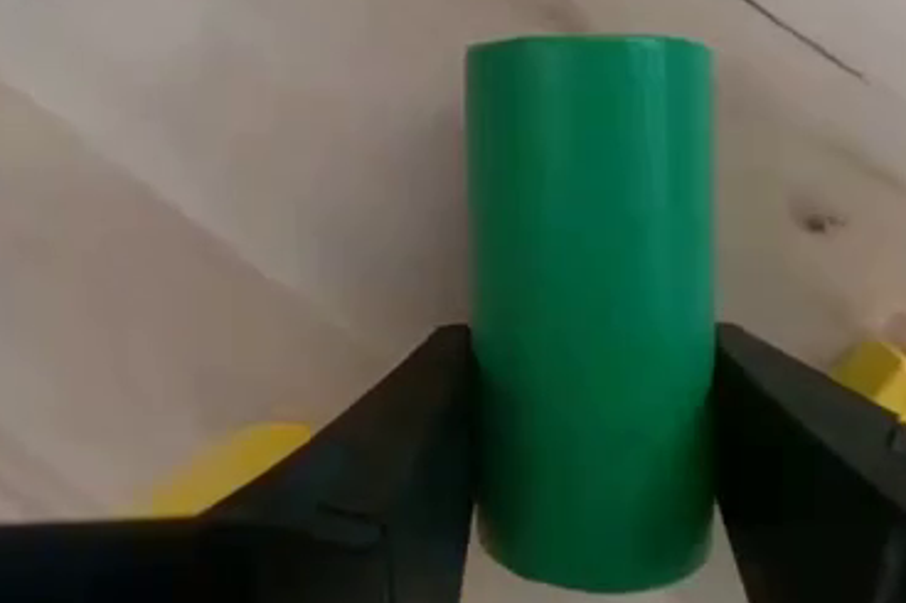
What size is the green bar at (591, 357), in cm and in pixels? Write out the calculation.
Real span ~ 6.1 cm
Edge pixels: (588, 37), (594, 588)
Span in the image = sqrt((594 - 588)**2 + (588 - 37)**2) = 551 px
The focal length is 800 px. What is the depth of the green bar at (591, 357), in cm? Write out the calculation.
Depth = focal length * real span / span in the image = 800 * 6.1 / 551 = 8.9 cm
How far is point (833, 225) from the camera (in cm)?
11.2
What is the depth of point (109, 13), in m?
0.12
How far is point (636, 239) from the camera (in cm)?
8.7
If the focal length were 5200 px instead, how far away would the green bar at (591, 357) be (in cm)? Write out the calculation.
Depth = focal length * real span / span in the image = 5200 * 6.1 / 551 = 57.6 cm
